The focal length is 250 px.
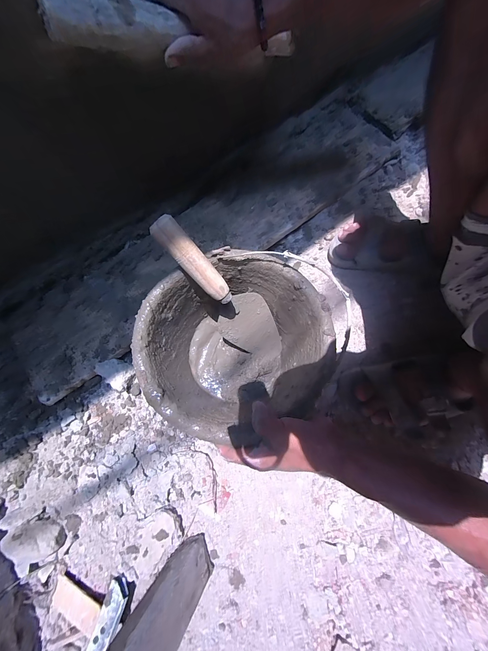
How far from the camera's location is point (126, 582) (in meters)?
0.378

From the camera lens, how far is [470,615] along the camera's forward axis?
38.2 centimetres

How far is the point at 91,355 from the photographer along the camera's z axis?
45.9 centimetres

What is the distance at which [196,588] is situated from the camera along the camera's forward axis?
13.60 inches

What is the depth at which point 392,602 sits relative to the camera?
39.5 centimetres

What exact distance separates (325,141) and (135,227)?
0.462 meters

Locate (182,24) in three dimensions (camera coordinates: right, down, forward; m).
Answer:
(-0.070, -0.340, 0.280)

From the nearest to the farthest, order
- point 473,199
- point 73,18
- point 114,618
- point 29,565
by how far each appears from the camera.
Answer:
point 73,18, point 473,199, point 114,618, point 29,565

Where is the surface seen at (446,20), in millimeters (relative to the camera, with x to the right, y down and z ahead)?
(163, -246, 200)

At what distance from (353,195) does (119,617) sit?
84.1 cm

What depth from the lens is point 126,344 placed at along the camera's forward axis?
1.513 feet

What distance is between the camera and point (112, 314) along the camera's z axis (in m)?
0.482

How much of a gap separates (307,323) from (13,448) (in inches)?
21.96

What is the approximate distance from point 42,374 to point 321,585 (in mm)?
595

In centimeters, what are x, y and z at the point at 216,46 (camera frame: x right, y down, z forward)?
(-3.2, -33.2, 29.5)

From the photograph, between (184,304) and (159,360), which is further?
(184,304)

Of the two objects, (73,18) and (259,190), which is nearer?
(73,18)

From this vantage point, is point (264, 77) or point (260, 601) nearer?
point (260, 601)

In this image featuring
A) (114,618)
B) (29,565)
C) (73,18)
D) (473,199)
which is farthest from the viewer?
(29,565)

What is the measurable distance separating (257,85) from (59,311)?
56.3 cm

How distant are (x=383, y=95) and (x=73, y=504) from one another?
1.022 metres

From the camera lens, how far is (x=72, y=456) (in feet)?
1.443

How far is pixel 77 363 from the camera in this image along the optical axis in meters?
0.456
